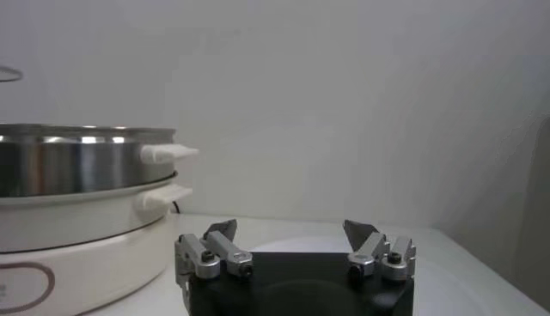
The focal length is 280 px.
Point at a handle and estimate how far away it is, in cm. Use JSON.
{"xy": [157, 154], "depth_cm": 35.8}
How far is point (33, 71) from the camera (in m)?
0.767
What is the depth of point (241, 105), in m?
0.708
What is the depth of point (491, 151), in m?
0.656
